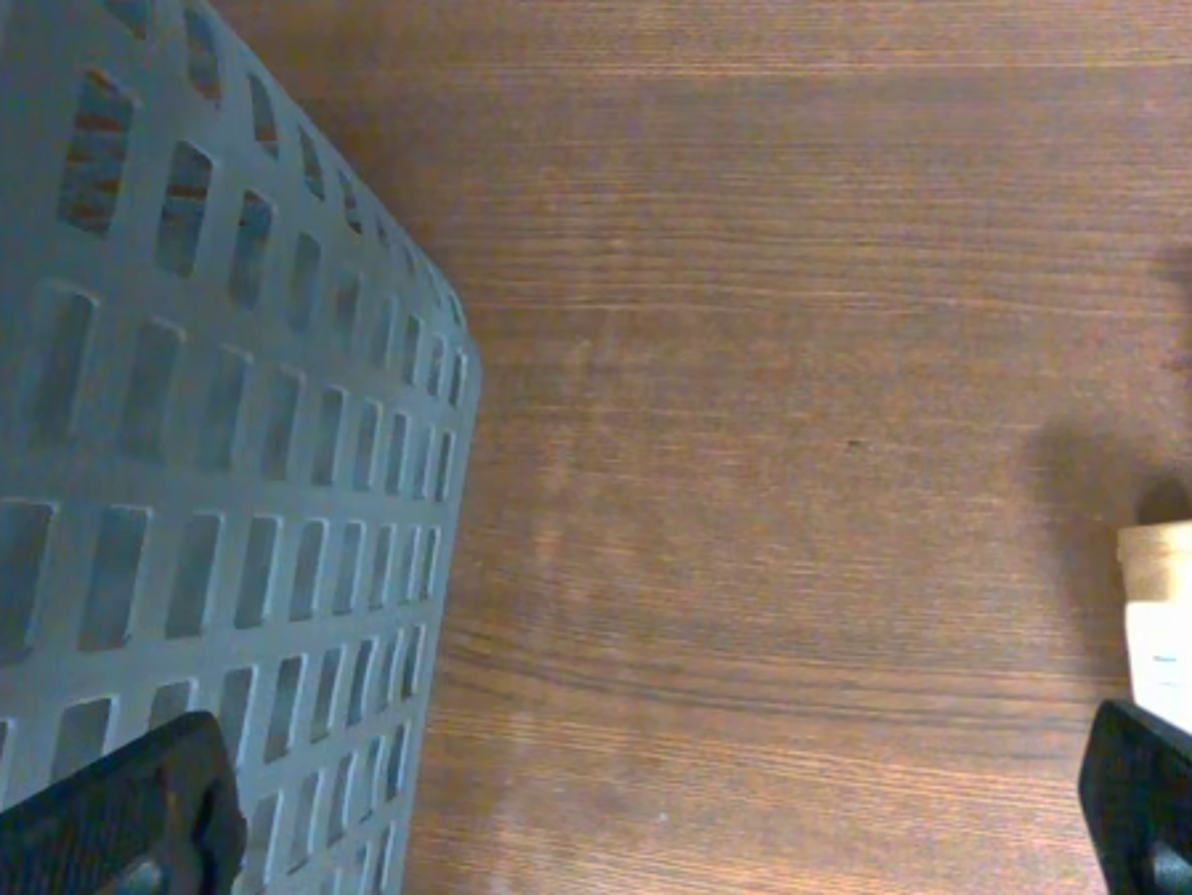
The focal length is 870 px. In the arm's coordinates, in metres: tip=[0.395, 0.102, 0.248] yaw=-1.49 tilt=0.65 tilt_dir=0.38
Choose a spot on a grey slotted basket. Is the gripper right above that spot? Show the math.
Grey slotted basket: at (157, 545)
Going straight down, the gripper lands at: (799, 637)
Gap right in the picture ≈ -0.115 m
Gap up in the picture ≈ 0.025 m
Picture right, in the arm's axes = (cos(yaw), sin(yaw)) = (cos(-1.49), sin(-1.49)) = (0.081, -0.997)
Picture up, in the arm's axes = (-sin(yaw), cos(yaw)) = (0.997, 0.081)
Move = gap right × picture right + gap up × picture up = -0.115 × (0.081, -0.997) + 0.025 × (0.997, 0.081) = (0.016, 0.117) m
Target = tip + move = (0.395, 0.102) + (0.016, 0.117) = (0.411, 0.219) m
Length of the move = √(0.016² + 0.117²) = 0.118 m
Lined up (within 0.02 m)? 0.118 ≥ 0.02, so no
